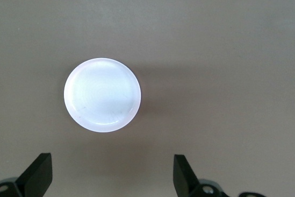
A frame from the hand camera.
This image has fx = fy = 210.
Compared with the jaws, the pink plate seen at (102,94) is off to the left.
Looking down the gripper's axis, the fingertips are behind the pink plate seen at (102,94) by 35.3 centimetres.
